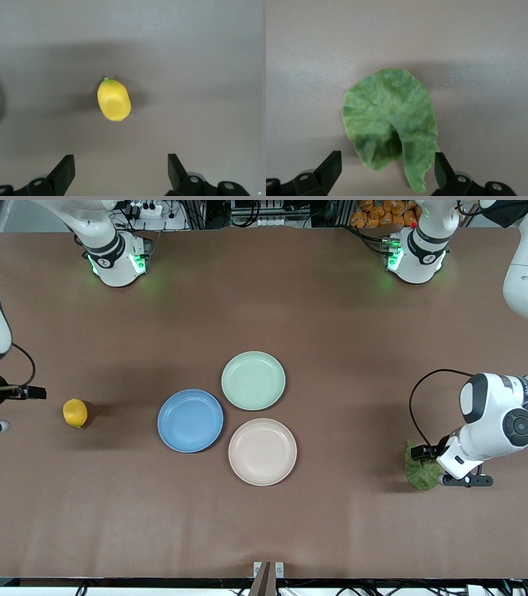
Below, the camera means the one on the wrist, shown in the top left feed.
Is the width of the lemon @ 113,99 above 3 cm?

Yes.

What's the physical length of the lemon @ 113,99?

It comes to about 9.0 cm.

